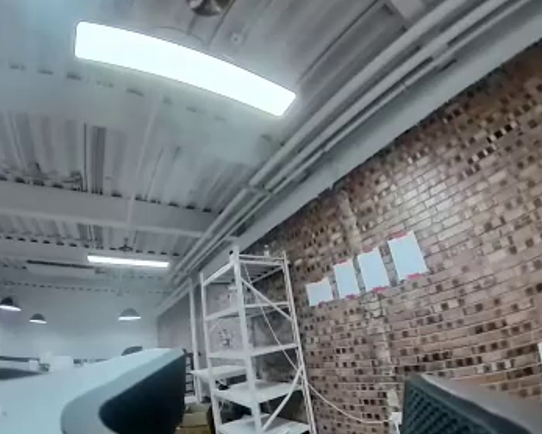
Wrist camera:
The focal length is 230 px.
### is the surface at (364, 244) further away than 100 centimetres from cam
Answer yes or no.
yes

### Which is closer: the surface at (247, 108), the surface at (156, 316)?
the surface at (247, 108)

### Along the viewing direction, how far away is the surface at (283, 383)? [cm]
215 centimetres

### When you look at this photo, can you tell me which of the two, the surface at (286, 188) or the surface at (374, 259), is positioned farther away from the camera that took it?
the surface at (286, 188)

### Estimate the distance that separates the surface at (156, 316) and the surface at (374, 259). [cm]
534 centimetres

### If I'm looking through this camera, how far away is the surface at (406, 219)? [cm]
151 centimetres

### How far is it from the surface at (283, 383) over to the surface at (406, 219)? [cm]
206 centimetres

